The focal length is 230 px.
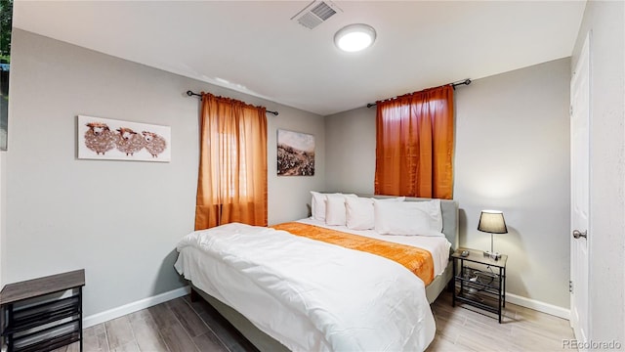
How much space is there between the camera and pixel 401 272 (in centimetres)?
163

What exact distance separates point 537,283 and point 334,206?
2.28m

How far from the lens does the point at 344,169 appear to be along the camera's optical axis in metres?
4.06

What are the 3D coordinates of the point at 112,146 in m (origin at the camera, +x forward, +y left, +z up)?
(2.20, 1.88, 0.28)

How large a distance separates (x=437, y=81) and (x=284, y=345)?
9.95ft

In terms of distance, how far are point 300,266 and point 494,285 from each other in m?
2.27

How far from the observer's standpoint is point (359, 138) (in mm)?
3844

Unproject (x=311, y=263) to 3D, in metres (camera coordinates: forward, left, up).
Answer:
(1.64, 0.01, -0.61)

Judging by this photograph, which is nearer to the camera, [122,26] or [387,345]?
[387,345]

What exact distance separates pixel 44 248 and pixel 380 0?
10.4 ft

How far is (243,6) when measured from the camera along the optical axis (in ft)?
5.18

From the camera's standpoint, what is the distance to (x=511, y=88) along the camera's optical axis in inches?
98.9

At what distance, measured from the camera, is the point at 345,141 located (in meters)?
4.05

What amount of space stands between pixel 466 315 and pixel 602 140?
1867 mm

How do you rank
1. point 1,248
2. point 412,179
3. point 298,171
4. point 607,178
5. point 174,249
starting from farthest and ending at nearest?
point 298,171 → point 412,179 → point 174,249 → point 1,248 → point 607,178

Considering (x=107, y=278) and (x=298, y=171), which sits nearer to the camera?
(x=107, y=278)

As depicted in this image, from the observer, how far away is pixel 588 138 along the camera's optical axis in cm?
144

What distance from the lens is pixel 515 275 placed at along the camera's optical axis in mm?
2486

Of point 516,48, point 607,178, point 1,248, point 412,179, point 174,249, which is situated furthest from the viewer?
point 412,179

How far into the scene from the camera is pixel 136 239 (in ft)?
7.73

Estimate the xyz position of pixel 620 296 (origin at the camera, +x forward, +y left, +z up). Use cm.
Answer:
(91, -120, -47)

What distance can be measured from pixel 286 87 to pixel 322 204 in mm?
1735

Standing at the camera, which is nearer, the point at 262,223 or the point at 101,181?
the point at 101,181
